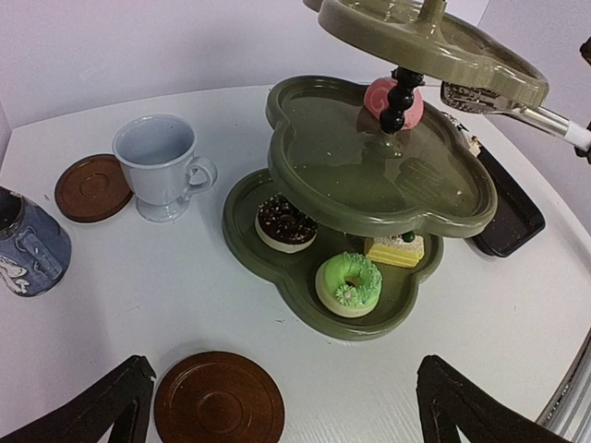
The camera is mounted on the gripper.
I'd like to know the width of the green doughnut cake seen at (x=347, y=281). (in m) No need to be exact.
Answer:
0.07 m
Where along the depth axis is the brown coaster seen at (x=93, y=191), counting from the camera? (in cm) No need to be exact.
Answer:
34 cm
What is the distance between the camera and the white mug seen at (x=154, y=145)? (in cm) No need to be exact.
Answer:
32 cm
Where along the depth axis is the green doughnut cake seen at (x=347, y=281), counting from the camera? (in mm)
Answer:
314 mm
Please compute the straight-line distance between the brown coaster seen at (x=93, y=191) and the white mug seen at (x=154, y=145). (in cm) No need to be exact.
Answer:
11 cm
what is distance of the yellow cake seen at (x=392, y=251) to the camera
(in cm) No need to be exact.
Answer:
34 cm
